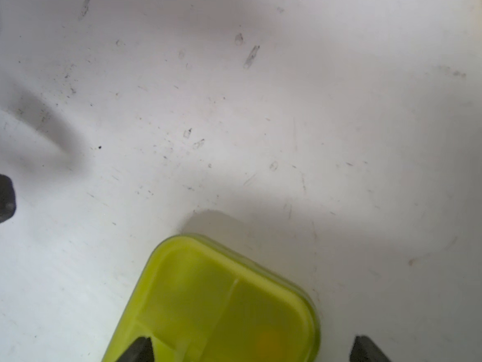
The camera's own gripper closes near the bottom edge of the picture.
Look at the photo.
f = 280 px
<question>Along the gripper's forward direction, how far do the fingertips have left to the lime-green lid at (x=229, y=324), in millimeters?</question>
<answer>8 mm.</answer>
